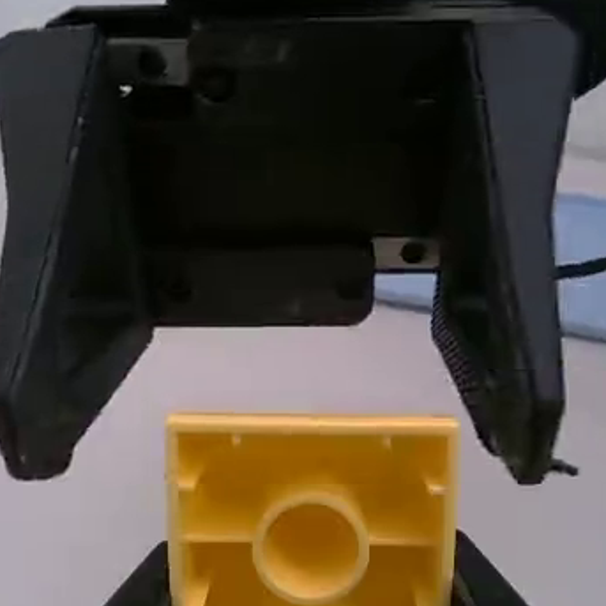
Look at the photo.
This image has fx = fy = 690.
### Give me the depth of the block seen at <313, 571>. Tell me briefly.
Looks like 3.1 inches.

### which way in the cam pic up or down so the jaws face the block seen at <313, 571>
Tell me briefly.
Nudge it up.

